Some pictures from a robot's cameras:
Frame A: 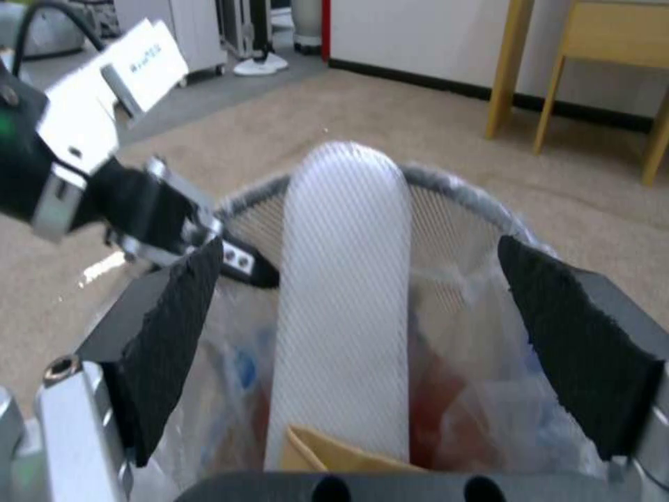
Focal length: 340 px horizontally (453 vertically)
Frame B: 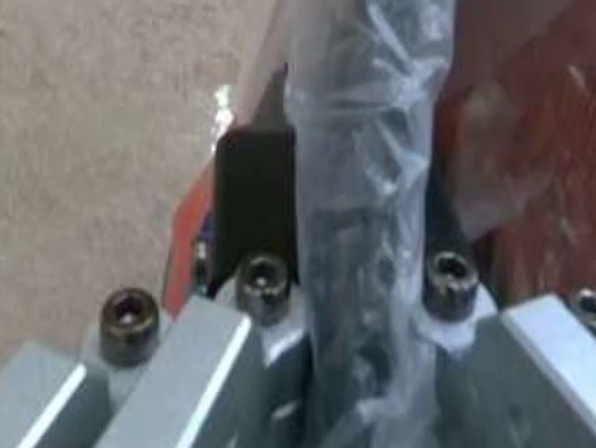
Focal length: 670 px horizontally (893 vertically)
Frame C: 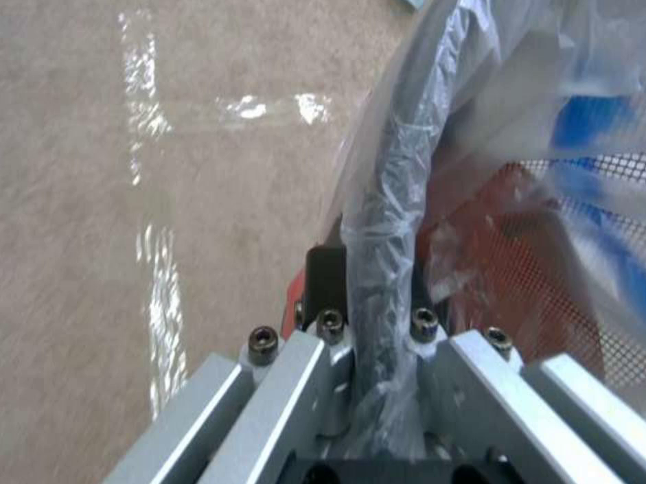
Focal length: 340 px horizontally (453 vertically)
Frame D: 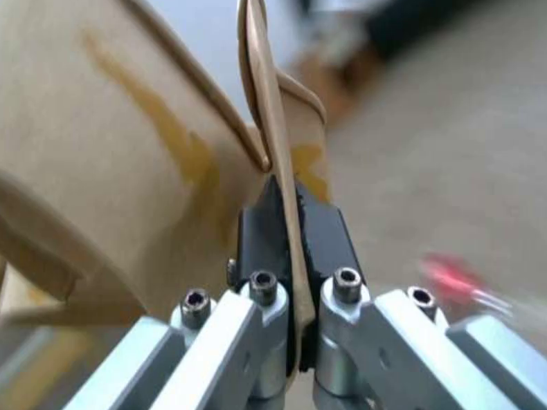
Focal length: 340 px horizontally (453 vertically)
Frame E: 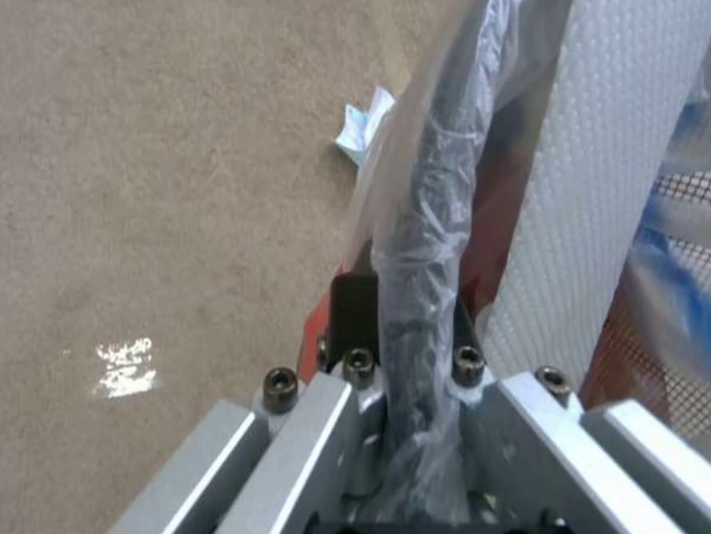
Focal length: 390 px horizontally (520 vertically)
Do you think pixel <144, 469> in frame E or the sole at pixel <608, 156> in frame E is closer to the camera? The sole at pixel <608, 156> in frame E
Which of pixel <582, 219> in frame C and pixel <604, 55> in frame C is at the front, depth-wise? Pixel <604, 55> in frame C
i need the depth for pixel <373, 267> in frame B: ~0.09 m
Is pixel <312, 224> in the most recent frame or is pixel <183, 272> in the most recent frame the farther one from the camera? Pixel <312, 224> in the most recent frame
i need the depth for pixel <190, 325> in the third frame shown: ~0.41 m
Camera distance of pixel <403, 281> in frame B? ~0.10 m
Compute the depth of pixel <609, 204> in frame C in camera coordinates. ~0.18 m
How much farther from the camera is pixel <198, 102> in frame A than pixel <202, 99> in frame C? 1.20 m
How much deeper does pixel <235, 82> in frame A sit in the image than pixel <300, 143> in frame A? ~0.64 m
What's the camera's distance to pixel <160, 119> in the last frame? ~0.50 m
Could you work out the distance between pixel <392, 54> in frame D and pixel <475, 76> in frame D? ~1.08 m
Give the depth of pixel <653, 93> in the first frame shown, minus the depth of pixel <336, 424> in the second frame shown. 1.27 m
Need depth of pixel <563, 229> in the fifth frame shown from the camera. ~0.13 m
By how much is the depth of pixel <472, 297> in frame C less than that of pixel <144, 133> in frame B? 0.22 m
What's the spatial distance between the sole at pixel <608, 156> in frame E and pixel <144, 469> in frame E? ~0.42 m
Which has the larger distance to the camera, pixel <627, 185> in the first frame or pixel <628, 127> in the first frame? Pixel <628, 127> in the first frame
